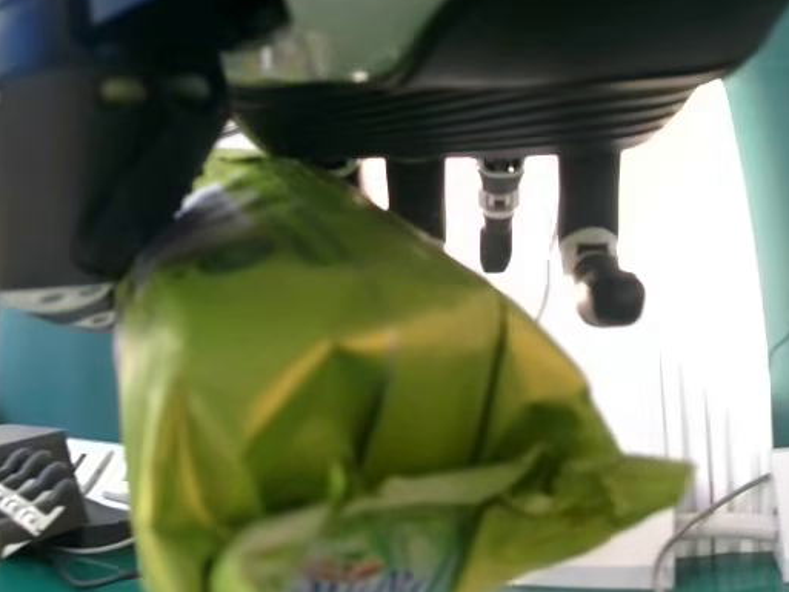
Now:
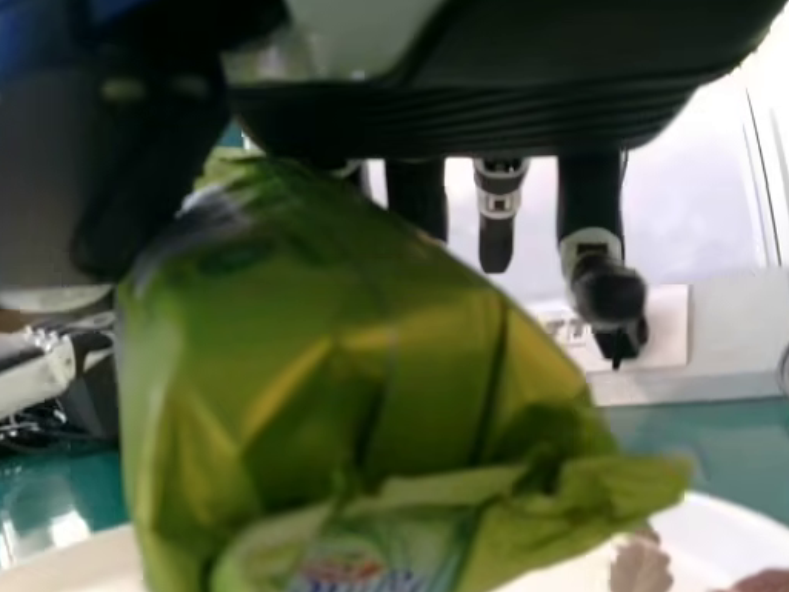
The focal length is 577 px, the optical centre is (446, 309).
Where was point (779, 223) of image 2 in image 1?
[670, 419]
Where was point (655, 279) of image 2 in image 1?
hidden
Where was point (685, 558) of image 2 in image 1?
out of view
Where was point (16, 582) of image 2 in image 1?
out of view
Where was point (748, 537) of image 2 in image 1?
out of view
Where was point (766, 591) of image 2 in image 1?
out of view
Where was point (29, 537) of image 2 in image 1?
out of view
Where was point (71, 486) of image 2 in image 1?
out of view
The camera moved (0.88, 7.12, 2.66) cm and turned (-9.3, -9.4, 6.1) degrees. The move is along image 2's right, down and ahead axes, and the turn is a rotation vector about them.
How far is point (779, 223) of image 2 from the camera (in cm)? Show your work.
In image 1: (670, 419)
Lens distortion: too large to triangulate
Estimated depth ~ 46.7 cm
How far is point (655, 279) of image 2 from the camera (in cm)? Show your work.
In image 1: hidden, so can't triangulate
Estimated depth ~ 53.2 cm
